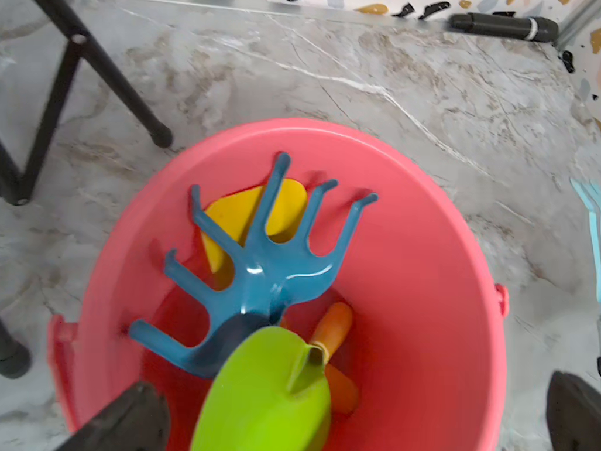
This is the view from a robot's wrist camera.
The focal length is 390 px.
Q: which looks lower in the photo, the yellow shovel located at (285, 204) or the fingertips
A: the fingertips
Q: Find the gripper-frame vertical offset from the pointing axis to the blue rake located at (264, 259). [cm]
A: down: 7.5 cm
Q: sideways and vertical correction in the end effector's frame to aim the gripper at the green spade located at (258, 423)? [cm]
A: left: 4.9 cm, then down: 10.3 cm
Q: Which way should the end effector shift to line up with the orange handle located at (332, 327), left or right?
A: left
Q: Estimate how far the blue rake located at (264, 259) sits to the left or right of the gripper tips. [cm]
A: left: 6.1 cm
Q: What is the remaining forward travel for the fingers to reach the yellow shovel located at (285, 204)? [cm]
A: approximately 16.8 cm
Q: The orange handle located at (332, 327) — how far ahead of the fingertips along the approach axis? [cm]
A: approximately 16.7 cm
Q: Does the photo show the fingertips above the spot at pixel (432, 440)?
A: yes
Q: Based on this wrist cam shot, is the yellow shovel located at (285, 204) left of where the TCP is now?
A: yes
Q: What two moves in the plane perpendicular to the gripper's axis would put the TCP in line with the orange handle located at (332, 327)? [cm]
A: left: 2.0 cm, then down: 15.5 cm
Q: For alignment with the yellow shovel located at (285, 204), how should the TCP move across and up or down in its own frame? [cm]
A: left: 4.9 cm, then down: 4.9 cm
